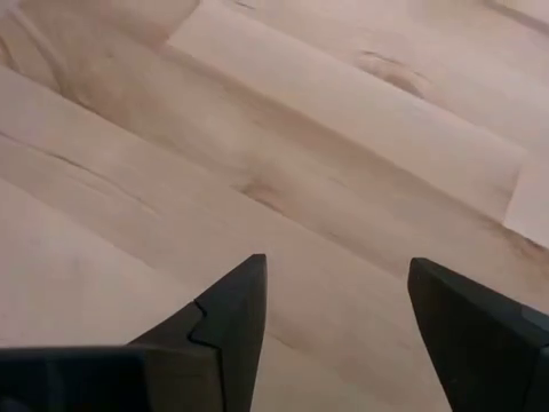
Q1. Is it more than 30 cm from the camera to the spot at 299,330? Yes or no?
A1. No

